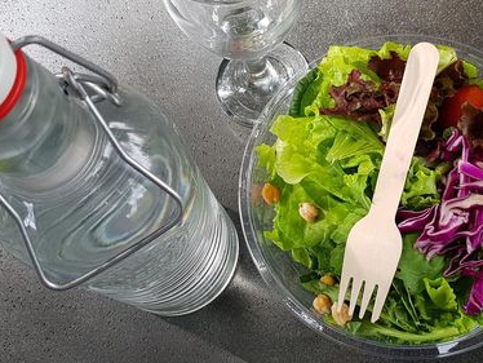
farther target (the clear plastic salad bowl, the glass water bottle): The clear plastic salad bowl.
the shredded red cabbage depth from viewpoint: 49 cm.
